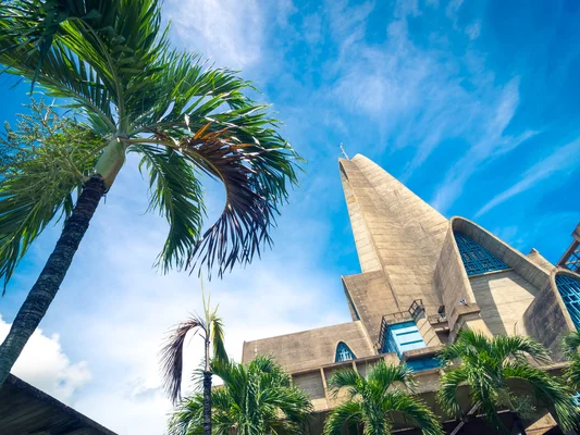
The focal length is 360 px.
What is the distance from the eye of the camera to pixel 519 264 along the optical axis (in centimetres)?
2185

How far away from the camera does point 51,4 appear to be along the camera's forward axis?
3.33 metres

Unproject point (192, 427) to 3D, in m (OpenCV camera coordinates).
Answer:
(-2.05, 4.41, 7.54)

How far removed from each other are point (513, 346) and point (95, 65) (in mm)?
10433

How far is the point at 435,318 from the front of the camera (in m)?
21.0

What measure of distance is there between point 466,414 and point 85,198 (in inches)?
424

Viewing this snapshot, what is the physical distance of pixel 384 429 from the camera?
7968 millimetres

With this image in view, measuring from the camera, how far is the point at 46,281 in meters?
3.58

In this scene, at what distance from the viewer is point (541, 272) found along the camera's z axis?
2043cm

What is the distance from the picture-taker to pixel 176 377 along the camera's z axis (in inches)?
259

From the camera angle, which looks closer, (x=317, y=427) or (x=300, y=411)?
(x=300, y=411)

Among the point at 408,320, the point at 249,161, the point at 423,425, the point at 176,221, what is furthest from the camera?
the point at 408,320

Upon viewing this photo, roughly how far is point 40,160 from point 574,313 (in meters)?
19.8

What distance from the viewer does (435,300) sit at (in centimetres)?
3010

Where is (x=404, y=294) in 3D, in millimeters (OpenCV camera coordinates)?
(9803, 6586, 31122)

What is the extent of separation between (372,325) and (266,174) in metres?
27.9

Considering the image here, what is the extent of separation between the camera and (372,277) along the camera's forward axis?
114ft

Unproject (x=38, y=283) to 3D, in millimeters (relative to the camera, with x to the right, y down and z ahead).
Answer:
(-2500, 655, 3565)

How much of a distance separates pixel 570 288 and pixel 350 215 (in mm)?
31904

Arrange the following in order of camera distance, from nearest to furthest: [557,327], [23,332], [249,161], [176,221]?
[23,332]
[249,161]
[176,221]
[557,327]

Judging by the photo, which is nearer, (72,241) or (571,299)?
(72,241)

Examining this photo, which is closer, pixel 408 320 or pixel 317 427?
pixel 317 427

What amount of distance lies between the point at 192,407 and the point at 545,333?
16254 mm
